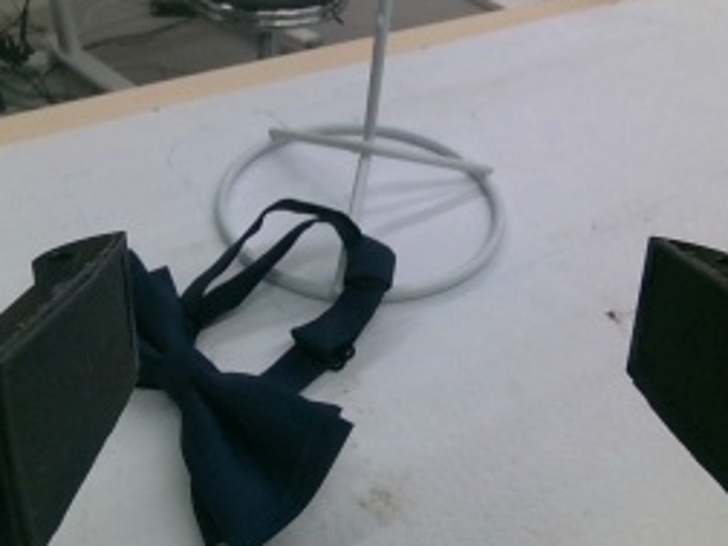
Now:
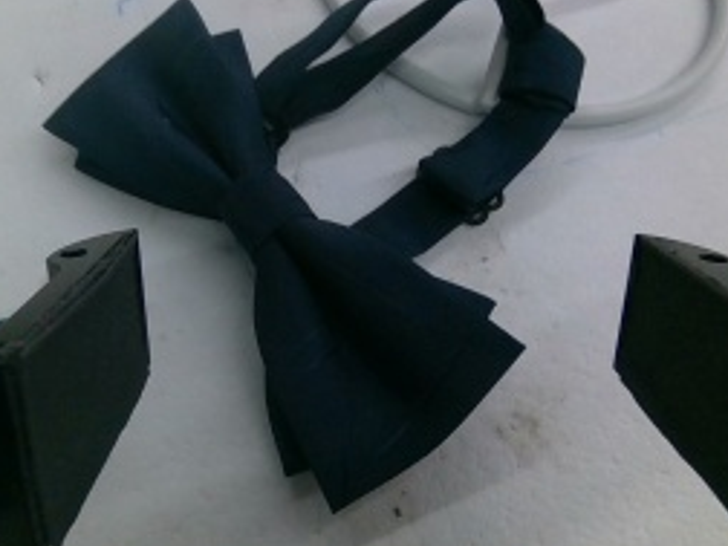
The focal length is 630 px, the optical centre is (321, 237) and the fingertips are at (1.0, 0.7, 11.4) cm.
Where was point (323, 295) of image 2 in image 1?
[225, 418]
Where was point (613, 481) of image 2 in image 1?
[448, 527]
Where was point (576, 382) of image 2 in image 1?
[417, 465]
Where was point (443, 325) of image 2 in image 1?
[304, 423]
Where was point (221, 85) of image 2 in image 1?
[155, 300]
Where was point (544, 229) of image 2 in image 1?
[387, 368]
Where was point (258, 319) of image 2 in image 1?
[184, 445]
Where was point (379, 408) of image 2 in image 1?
[267, 486]
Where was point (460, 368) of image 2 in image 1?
[316, 447]
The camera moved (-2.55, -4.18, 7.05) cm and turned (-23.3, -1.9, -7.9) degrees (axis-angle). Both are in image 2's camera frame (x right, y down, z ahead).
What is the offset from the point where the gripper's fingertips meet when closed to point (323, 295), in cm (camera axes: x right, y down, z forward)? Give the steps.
Match in image 1: (225, 418)
Lens distortion: small
Corrected for the turn = (225, 418) rotated by (23.3, 1.9, 7.9) degrees = (243, 144)
Disparity in y = 144 - 295 = -151 px
Pixels from centre = 144 - 237 = -93 px
Depth = (focal length × move down - pixels from centre × move ahead) / disparity = (630 × (-4.18) - (-93) × 7.05) / (-151) = (-2633.4 - (-655.65)) / (-151) = -1977.75 / (-151) = 13.1 cm
Right of the camera = (x - centre x) × depth / focal length = (323 - 321) × 13.1 / 630 = 0.0 cm
Down from the camera = (y - centre y) × depth / focal length = (295 - 237) × 13.1 / 630 = 1.2 cm
From the fingertips = (right, down, depth) - fingertips = (0.0, 1.2, 13.1) - (1.0, 0.7, 11.4) = (-1.0, 0.5, 1.7) cm
Between the fingers? maybe
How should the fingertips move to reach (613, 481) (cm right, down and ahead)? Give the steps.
Match in image 1: (448, 527)
Lens distortion: small
Corrected for the turn = (448, 527) rotated by (23.3, 1.9, 7.9) degrees = (436, 268)
Disparity in y = 268 - 481 = -213 px
Pixels from centre = 268 - 237 = 31 px
Depth = (focal length × move down - pixels from centre × move ahead) / disparity = (630 × (-4.18) - 31 × 7.05) / (-213) = (-2633.4 - 218.55) / (-213) = -2851.95 / (-213) = 13.4 cm
Right of the camera = (x - centre x) × depth / focal length = (613 - 321) × 13.4 / 630 = 6.2 cm
Down from the camera = (y - centre y) × depth / focal length = (481 - 237) × 13.4 / 630 = 5.2 cm
From the fingertips = (right, down, depth) - fingertips = (6.2, 5.2, 13.4) - (1.0, 0.7, 11.4) = (5.2, 4.5, 2.0) cm
Between the fingers? no
